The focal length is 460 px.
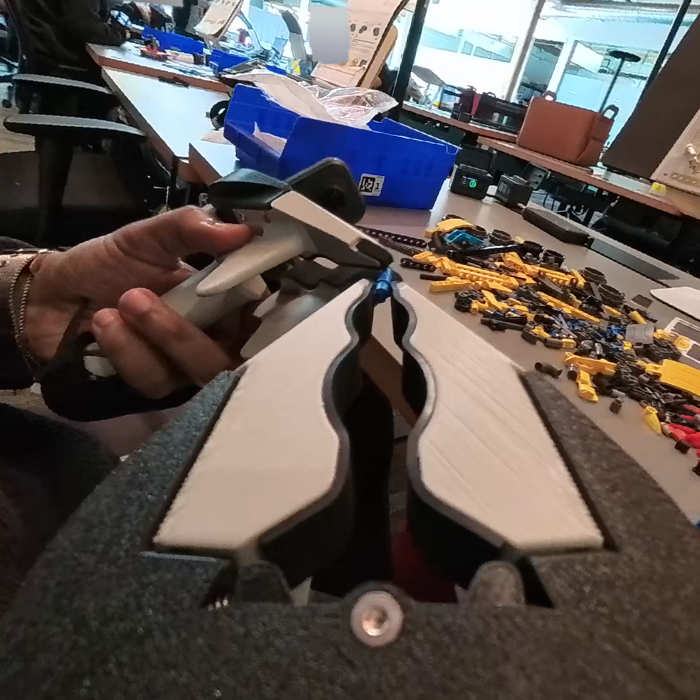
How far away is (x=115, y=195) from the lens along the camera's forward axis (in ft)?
3.768

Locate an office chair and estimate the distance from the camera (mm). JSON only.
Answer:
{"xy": [67, 140], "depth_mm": 954}

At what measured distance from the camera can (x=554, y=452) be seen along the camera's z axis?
0.249 ft

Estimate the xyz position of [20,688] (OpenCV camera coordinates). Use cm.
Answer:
(-3.5, 3.6, 5.5)

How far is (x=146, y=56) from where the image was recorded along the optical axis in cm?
202.7

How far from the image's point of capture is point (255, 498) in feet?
0.240

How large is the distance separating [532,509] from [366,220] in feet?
1.867

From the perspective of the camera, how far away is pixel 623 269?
70.0cm

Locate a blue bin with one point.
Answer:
(345,151)

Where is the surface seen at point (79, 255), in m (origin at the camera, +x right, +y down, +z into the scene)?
(-0.131, -0.048, 0.237)

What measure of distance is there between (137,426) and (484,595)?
0.973ft

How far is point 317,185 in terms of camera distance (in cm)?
29.0

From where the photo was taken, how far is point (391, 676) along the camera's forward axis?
1.95 inches

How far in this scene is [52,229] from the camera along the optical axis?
1.050 metres

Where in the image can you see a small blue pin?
[382,285]

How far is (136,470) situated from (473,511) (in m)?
0.054

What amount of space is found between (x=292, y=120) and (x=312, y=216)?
601 mm
